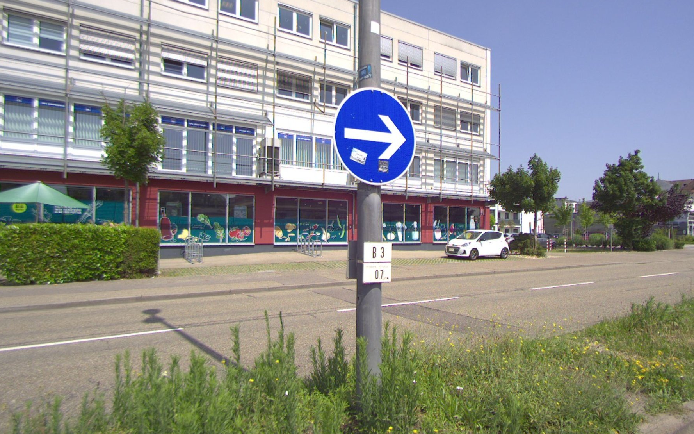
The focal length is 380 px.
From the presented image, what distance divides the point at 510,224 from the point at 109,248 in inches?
2888

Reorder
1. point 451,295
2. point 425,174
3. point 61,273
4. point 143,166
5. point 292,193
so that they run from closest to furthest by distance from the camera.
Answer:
point 425,174, point 451,295, point 61,273, point 143,166, point 292,193

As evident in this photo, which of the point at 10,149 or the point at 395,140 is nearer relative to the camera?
the point at 395,140

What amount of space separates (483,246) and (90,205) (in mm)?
18248

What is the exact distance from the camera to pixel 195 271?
1278 centimetres

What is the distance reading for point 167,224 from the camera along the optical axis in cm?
1768

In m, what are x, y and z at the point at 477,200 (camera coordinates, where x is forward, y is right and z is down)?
(27.42, 9.37, -1.13)

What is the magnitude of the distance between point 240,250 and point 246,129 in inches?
230

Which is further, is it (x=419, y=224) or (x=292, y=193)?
(x=419, y=224)

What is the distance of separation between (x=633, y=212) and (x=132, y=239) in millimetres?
32356

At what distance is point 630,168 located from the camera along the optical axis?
2836 centimetres

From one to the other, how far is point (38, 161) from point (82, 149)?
75.5 inches

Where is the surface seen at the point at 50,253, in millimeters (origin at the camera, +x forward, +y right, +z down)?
(10496, -7956, 942)

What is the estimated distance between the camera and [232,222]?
1907cm

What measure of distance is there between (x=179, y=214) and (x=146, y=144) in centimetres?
632

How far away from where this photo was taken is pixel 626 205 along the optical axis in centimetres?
2733

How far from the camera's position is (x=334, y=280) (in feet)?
37.6

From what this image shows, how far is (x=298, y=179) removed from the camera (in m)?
19.5

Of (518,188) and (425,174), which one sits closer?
(425,174)

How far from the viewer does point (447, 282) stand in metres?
11.1

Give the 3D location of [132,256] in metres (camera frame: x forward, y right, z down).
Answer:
(11.49, -6.35, 1.13)

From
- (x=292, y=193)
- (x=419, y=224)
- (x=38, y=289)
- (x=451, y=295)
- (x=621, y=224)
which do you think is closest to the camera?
(x=451, y=295)

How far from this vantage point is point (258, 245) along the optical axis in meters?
19.7
